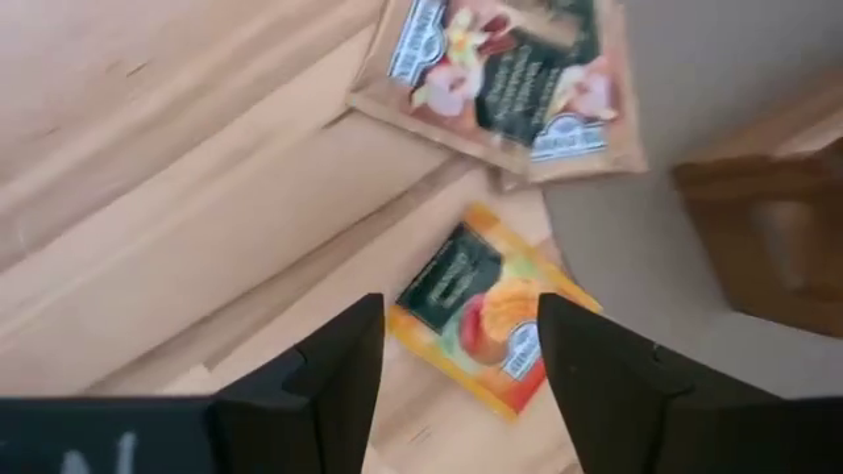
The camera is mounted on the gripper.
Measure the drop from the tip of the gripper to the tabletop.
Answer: The drop is 70 millimetres.
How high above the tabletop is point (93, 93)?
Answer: It's 0 millimetres up.
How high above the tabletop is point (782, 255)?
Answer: Its height is 38 millimetres.
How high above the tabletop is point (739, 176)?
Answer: Its height is 32 millimetres.
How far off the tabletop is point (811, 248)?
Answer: It's 49 millimetres up.
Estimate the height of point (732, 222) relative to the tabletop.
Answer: Its height is 22 millimetres.
